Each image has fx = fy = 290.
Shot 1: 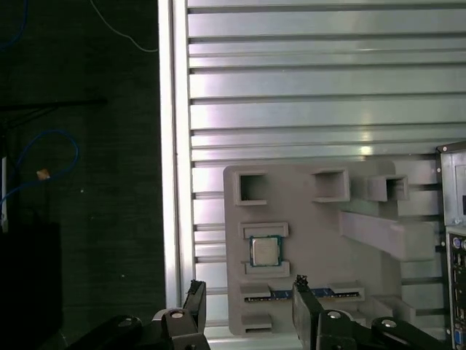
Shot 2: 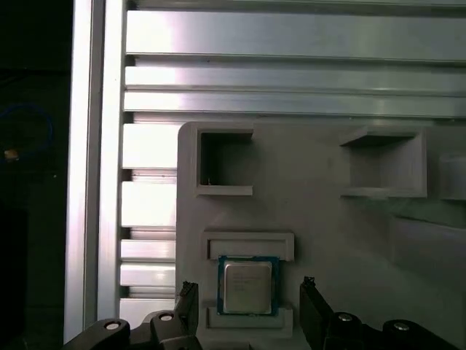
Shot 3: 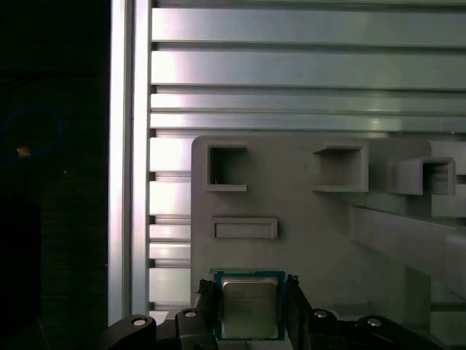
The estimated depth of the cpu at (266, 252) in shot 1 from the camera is 34.3 cm.
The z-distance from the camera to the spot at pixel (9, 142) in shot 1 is 119.7 cm.
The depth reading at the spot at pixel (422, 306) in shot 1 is 36.5 cm.
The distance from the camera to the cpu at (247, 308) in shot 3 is 14.4 cm.
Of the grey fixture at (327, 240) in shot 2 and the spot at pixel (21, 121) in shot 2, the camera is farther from the spot at pixel (21, 121) in shot 2.
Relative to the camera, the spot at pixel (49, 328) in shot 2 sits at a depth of 102.3 cm.
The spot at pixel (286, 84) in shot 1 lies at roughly 37.1 cm from the camera.
